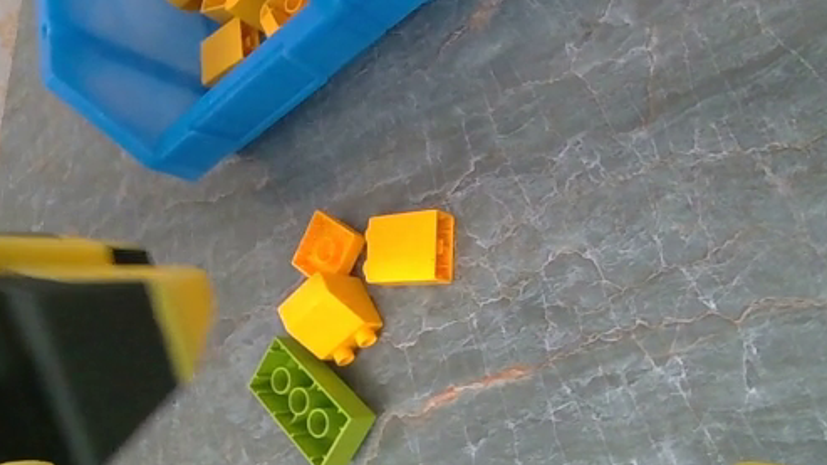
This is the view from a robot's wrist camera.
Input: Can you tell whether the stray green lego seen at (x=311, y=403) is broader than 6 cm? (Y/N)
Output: N
